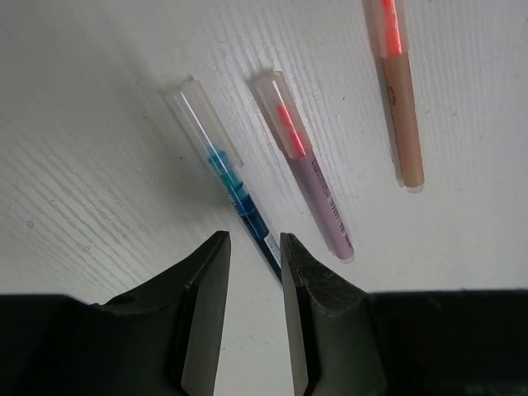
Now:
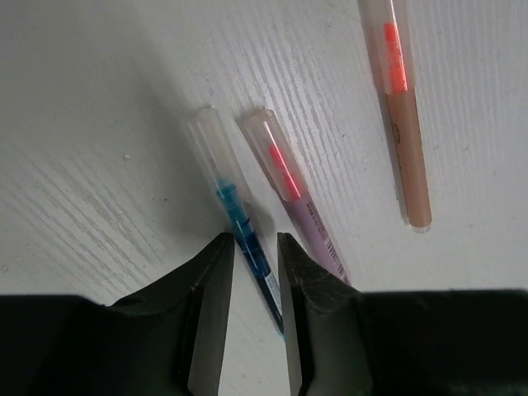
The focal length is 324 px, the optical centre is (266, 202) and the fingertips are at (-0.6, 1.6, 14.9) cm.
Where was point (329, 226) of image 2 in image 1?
[331, 186]
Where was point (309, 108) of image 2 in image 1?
[313, 72]
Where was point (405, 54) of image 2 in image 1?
[399, 19]
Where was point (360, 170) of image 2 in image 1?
[358, 132]
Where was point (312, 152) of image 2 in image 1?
[315, 113]
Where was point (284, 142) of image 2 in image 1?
[291, 102]
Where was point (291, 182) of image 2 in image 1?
[297, 140]
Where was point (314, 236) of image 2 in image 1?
[318, 193]
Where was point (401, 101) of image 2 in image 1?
[396, 65]
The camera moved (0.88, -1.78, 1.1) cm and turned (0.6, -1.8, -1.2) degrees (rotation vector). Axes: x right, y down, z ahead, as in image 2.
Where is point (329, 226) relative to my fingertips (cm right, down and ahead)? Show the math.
Same point in image 1: (331, 186)
Lens distortion: small
Without the rotation = (331, 186) rotated by (-0.6, 1.8, 1.2) degrees = (342, 191)
Shift in y = 191 − 226 = -35 px
Pixels from centre = 191 − 202 = -11 px
Depth = (focal length × move down − pixels from centre × move ahead) ÷ shift = (324 × (-1.78) − (-11) × 1.1) ÷ (-35) = (-576.72 − (-12.1)) ÷ (-35) = -564.62 ÷ (-35) = 16.1 cm
Right of the camera = (x − centre x) × depth ÷ focal length = (329 − 266) × 16.1 ÷ 324 = 3.1 cm
Down from the camera = (y − centre y) × depth ÷ focal length = (226 − 202) × 16.1 ÷ 324 = 1.2 cm
Offset = (right, down, depth) − fingertips = (3.1, 1.2, 16.1) − (-0.6, 1.6, 14.9) = (3.7, -0.4, 1.2) cm
Between the fingers? maybe
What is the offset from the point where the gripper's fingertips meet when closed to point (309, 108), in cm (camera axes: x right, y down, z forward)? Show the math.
Same point in image 1: (313, 72)
Lens distortion: small
Without the rotation = (313, 72) rotated by (-0.6, 1.8, 1.2) degrees = (326, 76)
Shift in y = 76 − 108 = -32 px
Pixels from centre = 76 − 202 = -126 px
Depth = (focal length × move down − pixels from centre × move ahead) ÷ shift = (324 × (-1.78) − (-126) × 1.1) ÷ (-32) = (-576.72 − (-138.6)) ÷ (-32) = -438.12 ÷ (-32) = 13.7 cm
Right of the camera = (x − centre x) × depth ÷ focal length = (309 − 266) × 13.7 ÷ 324 = 1.8 cm
Down from the camera = (y − centre y) × depth ÷ focal length = (108 − 202) × 13.7 ÷ 324 = -4.0 cm
Offset = (right, down, depth) − fingertips = (1.8, -4.0, 13.7) − (-0.6, 1.6, 14.9) = (2.4, -5.6, -1.2) cm
Between the fingers? no
